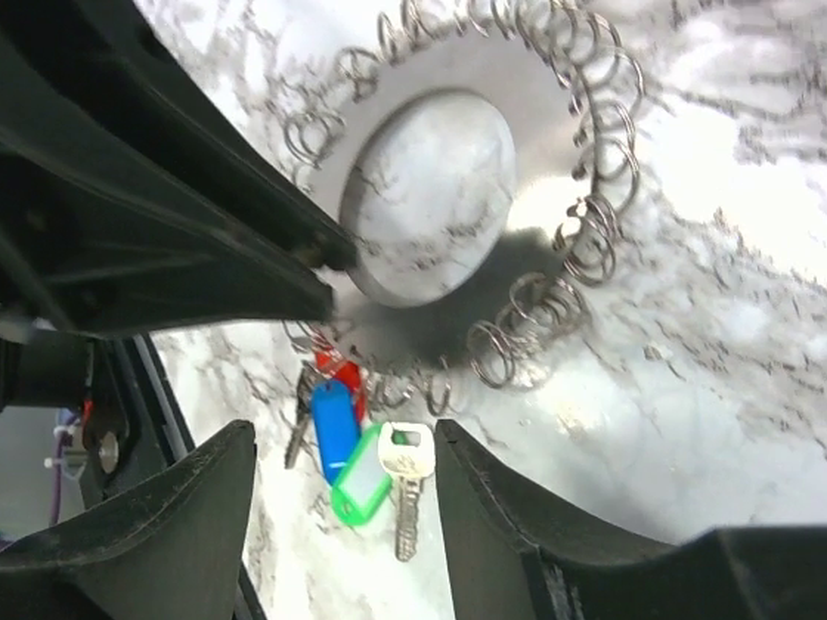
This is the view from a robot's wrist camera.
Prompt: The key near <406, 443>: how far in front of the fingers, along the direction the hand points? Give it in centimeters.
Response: About 3.8 cm along the axis.

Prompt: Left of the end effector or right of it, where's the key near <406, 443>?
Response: Pretty sure it's right.

